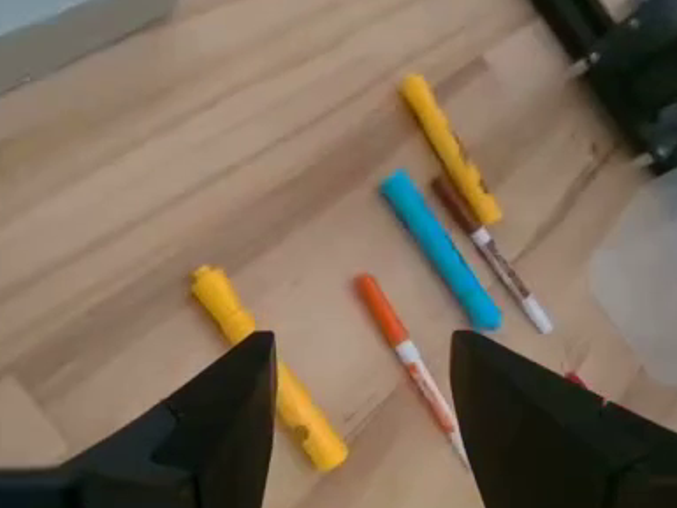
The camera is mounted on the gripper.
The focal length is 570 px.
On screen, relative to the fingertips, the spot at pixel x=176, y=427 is lower.
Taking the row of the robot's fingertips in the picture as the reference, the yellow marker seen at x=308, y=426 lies below it.
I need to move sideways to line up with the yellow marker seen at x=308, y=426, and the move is 1.4 centimeters to the left.
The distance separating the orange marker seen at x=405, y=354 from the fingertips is 23.7 centimeters.
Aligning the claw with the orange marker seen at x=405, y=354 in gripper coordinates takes 4.2 centimeters to the right and 11.2 centimeters down.
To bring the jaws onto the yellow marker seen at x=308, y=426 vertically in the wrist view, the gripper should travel 12.0 centimeters down.
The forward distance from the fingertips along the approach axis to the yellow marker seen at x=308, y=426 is 14.4 centimeters.
